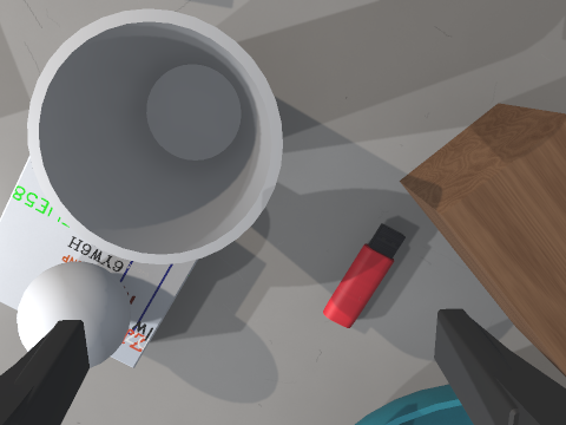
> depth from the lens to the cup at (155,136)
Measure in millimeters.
The cup at (155,136) sits about 226 millimeters away.
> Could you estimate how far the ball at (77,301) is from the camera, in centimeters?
It's roughly 18.6 centimeters from the lens.
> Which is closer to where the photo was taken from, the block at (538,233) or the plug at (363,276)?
The block, I think.
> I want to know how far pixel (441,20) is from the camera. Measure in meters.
0.224 meters or so.
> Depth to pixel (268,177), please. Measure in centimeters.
I'd estimate 14.0 centimeters.
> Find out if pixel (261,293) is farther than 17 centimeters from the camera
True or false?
true
